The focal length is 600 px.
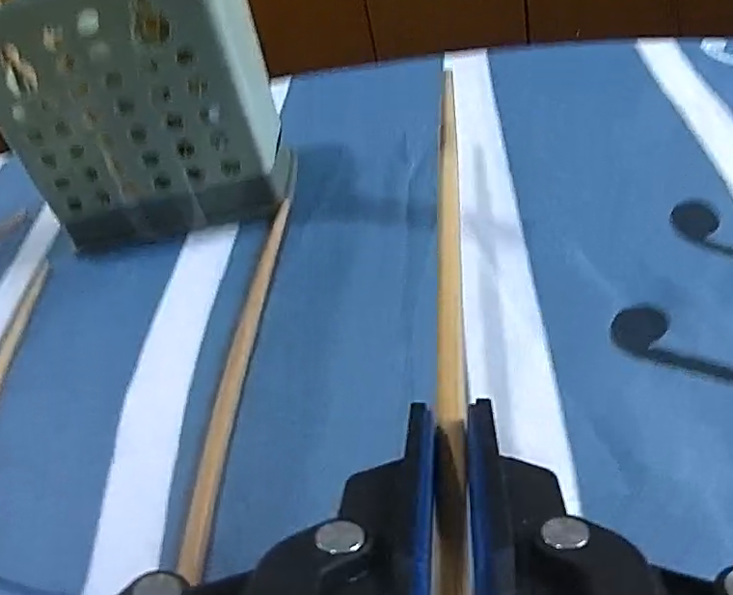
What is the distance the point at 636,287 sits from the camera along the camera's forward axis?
8.13 inches

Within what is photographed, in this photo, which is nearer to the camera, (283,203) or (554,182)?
(554,182)

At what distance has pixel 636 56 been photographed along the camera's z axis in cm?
33.4

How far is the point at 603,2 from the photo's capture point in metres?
1.247

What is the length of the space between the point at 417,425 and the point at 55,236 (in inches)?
11.74

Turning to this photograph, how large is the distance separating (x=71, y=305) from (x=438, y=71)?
25.8 cm

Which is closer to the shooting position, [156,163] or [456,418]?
[456,418]

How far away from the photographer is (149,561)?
0.566 feet

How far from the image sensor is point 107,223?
287 millimetres

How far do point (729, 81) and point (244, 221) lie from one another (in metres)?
0.298

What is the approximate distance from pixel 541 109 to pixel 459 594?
270 mm

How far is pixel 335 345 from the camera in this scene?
0.220 meters

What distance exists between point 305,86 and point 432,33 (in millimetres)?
1093

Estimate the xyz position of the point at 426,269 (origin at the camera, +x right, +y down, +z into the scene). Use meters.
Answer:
(0.024, -0.011, 0.237)

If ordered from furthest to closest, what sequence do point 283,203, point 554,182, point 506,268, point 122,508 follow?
point 283,203 > point 554,182 > point 506,268 > point 122,508

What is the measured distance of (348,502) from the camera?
9.4 centimetres

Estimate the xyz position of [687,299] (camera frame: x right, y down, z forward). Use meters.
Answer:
(0.118, 0.001, 0.197)

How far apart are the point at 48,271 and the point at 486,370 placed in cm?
24.7

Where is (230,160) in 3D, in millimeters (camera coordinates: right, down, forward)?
(-64, -62, 264)

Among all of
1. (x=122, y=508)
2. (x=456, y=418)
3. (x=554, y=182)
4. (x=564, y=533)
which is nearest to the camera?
(x=564, y=533)

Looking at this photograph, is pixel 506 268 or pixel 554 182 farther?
pixel 554 182

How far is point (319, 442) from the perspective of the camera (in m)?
0.192

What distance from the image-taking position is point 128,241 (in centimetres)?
29.5
